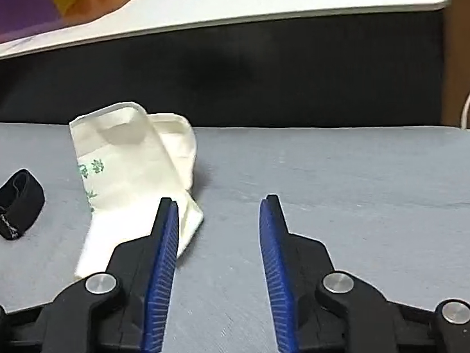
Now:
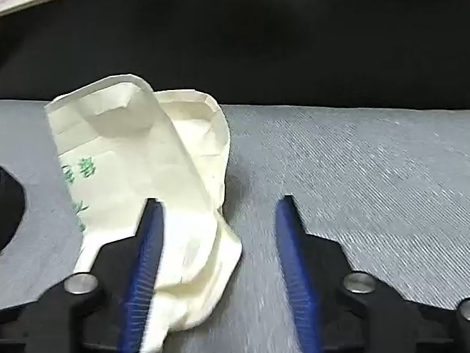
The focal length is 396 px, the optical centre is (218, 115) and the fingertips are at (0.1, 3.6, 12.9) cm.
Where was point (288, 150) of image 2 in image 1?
[238, 155]
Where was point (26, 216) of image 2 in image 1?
[44, 206]
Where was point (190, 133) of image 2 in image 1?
[170, 142]
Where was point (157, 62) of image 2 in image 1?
[146, 94]
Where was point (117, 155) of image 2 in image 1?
[119, 157]
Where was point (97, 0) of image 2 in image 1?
[103, 49]
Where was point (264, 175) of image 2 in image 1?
[220, 171]
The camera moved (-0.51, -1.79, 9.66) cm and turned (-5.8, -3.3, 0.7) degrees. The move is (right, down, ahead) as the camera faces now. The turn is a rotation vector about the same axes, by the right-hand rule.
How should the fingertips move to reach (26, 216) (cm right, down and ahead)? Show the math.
Match in image 1: (44, 206)
Lens distortion: large, but it mostly cancels out here
Corrected for the turn = (44, 206) rotated by (5.8, 3.3, -0.7) degrees = (74, 165)
Shift in y = 165 - 216 = -51 px
Pixels from centre = 165 - 115 = 50 px
Depth = (focal length · move down - pixels from centre · move ahead) / shift = (396 · (-1.79) - 50 · 9.66) / (-51) = (-708.84 - 483) / (-51) = -1191.84 / (-51) = 23.4 cm
Right of the camera ≈ -12.8 cm
Down from the camera ≈ 6.7 cm
Offset = (right, down, depth) - fingertips = (-12.8, 6.7, 23.4) - (0.1, 3.6, 12.9) = (-12.9, 3.1, 10.5) cm
Would closing now pinch that exact spot? no
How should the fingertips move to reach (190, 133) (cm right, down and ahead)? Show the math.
Match in image 1: (170, 142)
Lens distortion: small
Corrected for the turn = (170, 142) rotated by (5.8, 3.3, -0.7) degrees = (193, 102)
Shift in y = 102 - 133 = -31 px
Pixels from centre = 102 - 115 = -13 px
Depth = (focal length · move down - pixels from centre · move ahead) / shift = (396 · (-1.79) - (-13) · 9.66) / (-31) = (-708.84 - (-125.58)) / (-31) = -583.26 / (-31) = 18.8 cm
Right of the camera = (x - centre x) · depth / focal length = (190 - 218) · 18.8 / 396 = -1.3 cm
Down from the camera = (y - centre y) · depth / focal length = (133 - 115) · 18.8 / 396 = 0.9 cm
Offset = (right, down, depth) - fingertips = (-1.3, 0.9, 18.8) - (0.1, 3.6, 12.9) = (-1.4, -2.7, 5.9) cm
Would closing now pinch that exact spot? no
